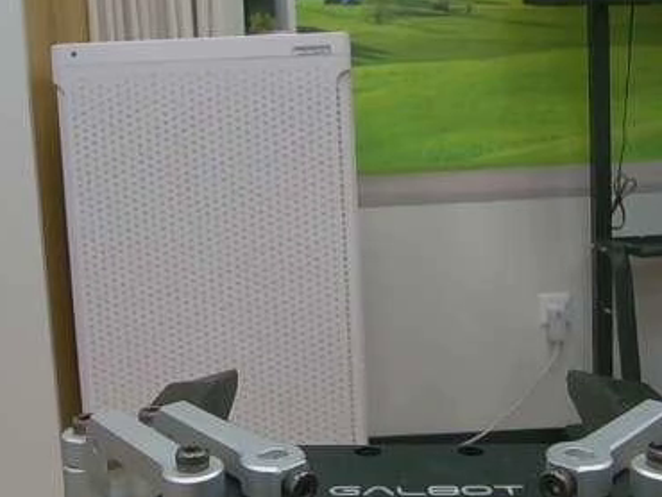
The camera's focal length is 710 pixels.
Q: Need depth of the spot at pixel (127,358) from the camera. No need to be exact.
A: Roughly 55 inches from the viewpoint.
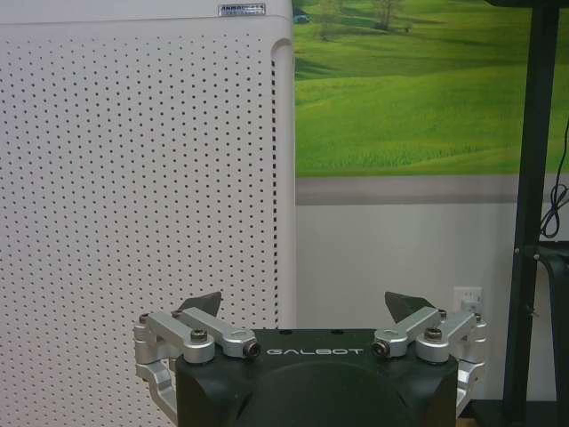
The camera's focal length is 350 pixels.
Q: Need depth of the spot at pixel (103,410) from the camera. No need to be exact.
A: Roughly 24 inches from the viewpoint.
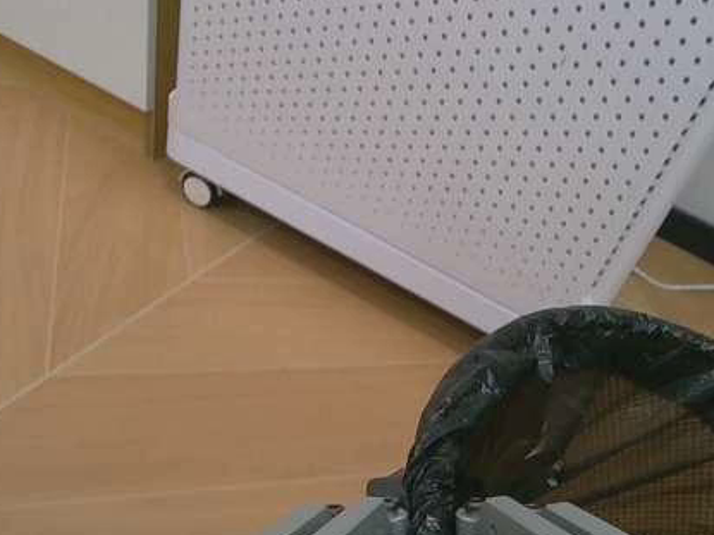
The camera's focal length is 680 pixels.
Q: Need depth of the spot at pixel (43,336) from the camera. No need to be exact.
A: Roughly 27 inches from the viewpoint.
